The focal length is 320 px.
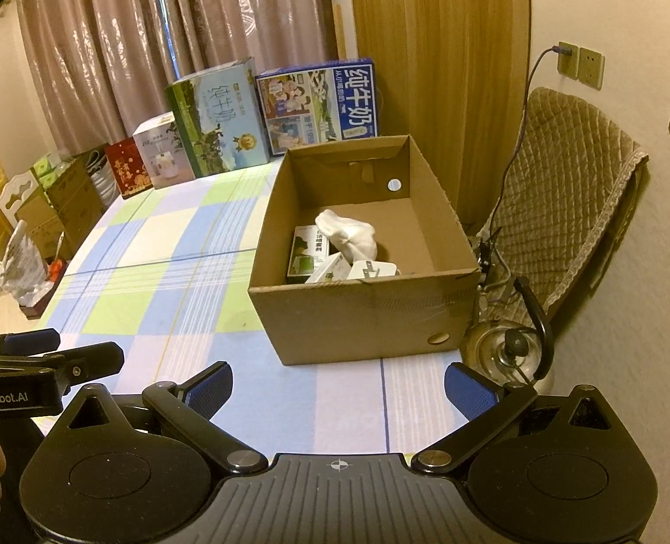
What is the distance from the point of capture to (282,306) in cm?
30.1

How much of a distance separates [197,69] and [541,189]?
62.43 inches

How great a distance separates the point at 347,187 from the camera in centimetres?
57.8

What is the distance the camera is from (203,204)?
69.2 centimetres

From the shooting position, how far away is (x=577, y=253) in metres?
0.566

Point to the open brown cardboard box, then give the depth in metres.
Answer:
[368, 316], 0.311 metres

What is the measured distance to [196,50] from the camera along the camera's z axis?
1238 millimetres

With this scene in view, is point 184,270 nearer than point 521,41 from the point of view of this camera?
Yes

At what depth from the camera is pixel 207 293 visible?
486mm

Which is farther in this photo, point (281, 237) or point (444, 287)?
point (281, 237)

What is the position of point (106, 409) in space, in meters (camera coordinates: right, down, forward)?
(-0.058, 0.034, 0.062)

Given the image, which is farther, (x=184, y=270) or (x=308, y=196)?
(x=308, y=196)

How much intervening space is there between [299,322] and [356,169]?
13.17 inches

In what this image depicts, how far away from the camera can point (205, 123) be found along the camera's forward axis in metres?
0.690

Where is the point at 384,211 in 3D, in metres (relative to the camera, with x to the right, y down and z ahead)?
(0.088, -0.108, 0.575)

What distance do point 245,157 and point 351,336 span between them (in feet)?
2.016

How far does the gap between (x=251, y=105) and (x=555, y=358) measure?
1.080 metres

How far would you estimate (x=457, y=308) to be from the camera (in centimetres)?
30.5
